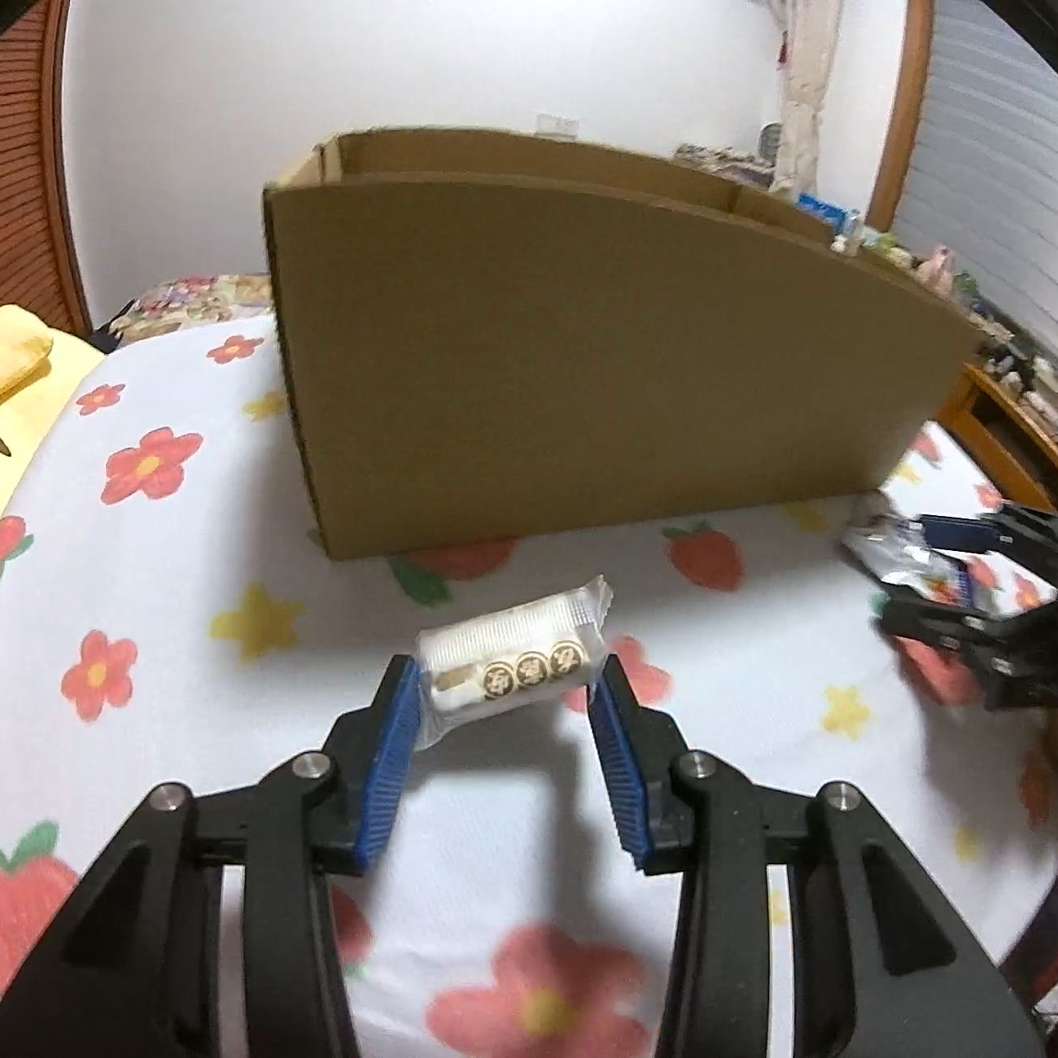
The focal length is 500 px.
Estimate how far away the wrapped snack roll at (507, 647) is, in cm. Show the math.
Real span ≈ 2.4 cm
Endpoints: (496, 611), (525, 704)
Apparent span = sqrt((525 - 496)^2 + (704 - 611)^2) = 97 px
Depth = focal length * real span / apparent span = 500 * 2.4 / 97 = 12.4 cm
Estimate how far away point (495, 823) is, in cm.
11.8
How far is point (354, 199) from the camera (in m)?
0.08
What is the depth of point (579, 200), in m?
0.09
